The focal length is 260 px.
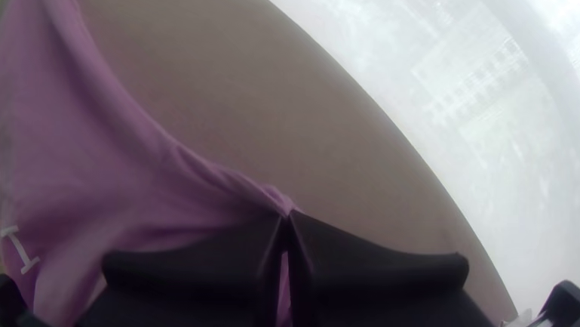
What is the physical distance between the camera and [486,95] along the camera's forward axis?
0.247 m

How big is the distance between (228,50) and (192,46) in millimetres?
30

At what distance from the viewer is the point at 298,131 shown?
185 millimetres

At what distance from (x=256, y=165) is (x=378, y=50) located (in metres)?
0.211

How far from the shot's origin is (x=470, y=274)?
0.193 m

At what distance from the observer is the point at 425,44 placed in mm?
264

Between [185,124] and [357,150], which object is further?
[357,150]

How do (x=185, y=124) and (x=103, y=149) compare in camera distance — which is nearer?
(x=103, y=149)

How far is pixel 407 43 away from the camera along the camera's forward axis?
0.273 m

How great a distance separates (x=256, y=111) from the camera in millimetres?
180

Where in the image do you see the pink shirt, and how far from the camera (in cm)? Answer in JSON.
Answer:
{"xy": [83, 156], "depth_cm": 12.2}

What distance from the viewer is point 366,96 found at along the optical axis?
0.224m

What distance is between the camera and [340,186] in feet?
0.591

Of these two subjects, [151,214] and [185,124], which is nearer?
[151,214]

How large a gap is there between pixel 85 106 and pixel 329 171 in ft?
0.580

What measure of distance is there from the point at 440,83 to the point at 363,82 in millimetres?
126

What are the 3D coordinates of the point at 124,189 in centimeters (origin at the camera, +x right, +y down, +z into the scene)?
(-9.4, 1.6, 12.6)

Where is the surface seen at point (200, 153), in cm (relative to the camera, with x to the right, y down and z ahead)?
(-5.4, -0.6, 15.1)
